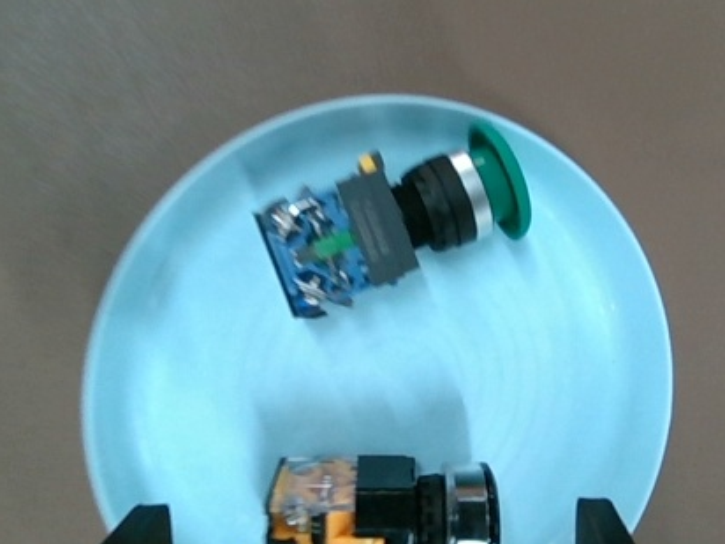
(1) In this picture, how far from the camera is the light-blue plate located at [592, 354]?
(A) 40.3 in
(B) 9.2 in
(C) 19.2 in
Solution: (B) 9.2 in
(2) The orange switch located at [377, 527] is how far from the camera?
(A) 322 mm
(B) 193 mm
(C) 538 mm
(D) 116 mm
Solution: (B) 193 mm
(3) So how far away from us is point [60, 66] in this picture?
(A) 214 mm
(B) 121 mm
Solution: (A) 214 mm
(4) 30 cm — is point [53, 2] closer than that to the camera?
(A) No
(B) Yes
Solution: (B) Yes
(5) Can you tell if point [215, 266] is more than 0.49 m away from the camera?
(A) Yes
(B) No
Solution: (B) No
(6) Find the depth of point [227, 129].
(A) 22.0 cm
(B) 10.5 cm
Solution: (A) 22.0 cm
